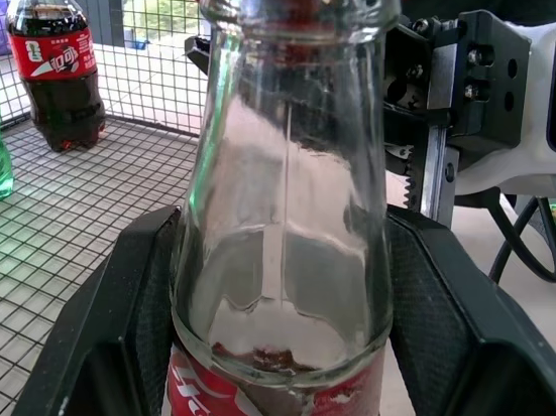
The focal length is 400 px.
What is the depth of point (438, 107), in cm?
11.7
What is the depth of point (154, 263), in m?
0.071
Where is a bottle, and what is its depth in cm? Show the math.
Location: (49, 34)
Edges: (14, 55), (91, 36)
Size in the image = √((91 - 14)² + (55 - 36)²) = 79 px
Physical size ≈ 5.7 cm
Depth = focal length × physical size / size in the image = 400 × 5.7 / 79 = 28.9 cm
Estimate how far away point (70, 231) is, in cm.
25.8
